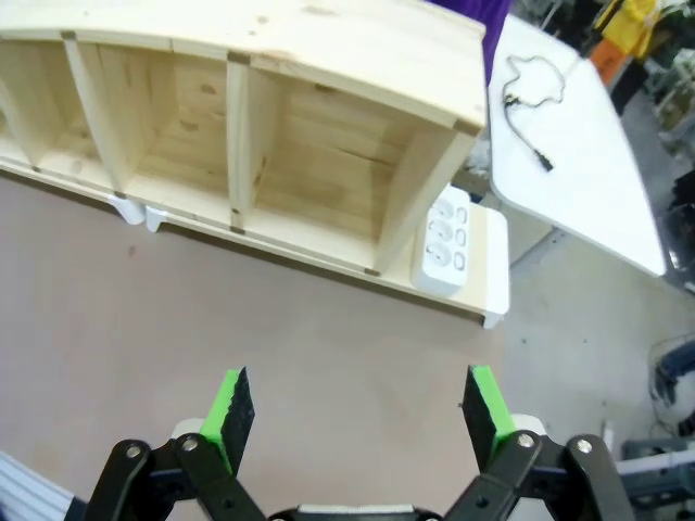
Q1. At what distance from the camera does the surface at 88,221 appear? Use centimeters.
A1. 52.1

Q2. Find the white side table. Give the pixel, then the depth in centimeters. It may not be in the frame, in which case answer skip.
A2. 586,173, 92.8cm

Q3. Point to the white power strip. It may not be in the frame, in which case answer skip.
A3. 444,240

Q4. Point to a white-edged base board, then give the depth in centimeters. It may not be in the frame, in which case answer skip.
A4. 493,270, 59.3cm

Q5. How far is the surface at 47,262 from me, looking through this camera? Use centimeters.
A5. 47.6

